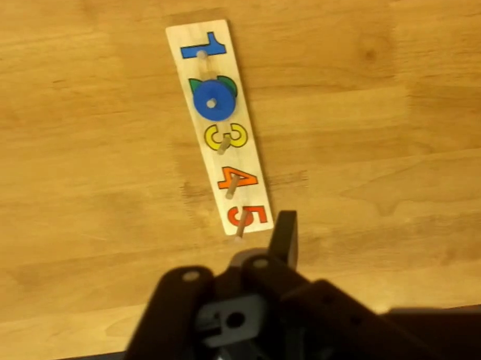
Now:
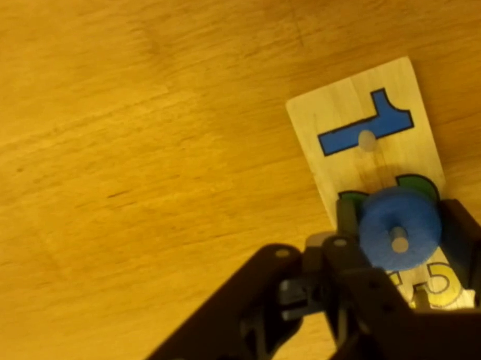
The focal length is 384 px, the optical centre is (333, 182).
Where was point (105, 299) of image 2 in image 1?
[45, 141]
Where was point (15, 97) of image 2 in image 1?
[3, 19]
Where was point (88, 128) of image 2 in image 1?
[45, 43]
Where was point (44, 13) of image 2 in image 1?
out of view
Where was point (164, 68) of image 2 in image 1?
[91, 18]
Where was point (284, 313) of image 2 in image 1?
on the gripper
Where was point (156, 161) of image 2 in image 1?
[83, 66]
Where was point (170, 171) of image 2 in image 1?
[90, 72]
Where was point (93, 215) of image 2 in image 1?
[43, 91]
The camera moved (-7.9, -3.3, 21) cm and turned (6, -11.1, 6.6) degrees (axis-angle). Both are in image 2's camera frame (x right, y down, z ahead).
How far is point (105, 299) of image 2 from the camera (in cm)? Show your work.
In image 1: (45, 141)
Lens distortion: small
Corrected for the turn = (45, 141) rotated by (-6, 11.1, -6.6) degrees = (148, 209)
Disparity in y = 209 - 299 = -90 px
Pixels from centre = 209 - 182 = 27 px
Depth = (focal length * move down - pixels from centre * move ahead) / disparity = (384 * (-3.3) - 27 * 21) / (-90) = (-1267.2 - 567) / (-90) = -1834.2 / (-90) = 20.4 cm
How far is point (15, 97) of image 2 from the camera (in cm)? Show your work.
In image 1: (3, 19)
Lens distortion: small
Corrected for the turn = (3, 19) rotated by (-6, 11.1, -6.6) degrees = (111, 111)
Disparity in x = 111 - 15 = 96 px
Pixels from centre = 111 - 333 = -222 px
Depth = (focal length * move right - pixels from centre * move ahead) / disparity = (384 * (-7.9) - (-222) * 21) / 96 = (-3033.6 - (-4662)) / 96 = 1628.4 / 96 = 17.0 cm
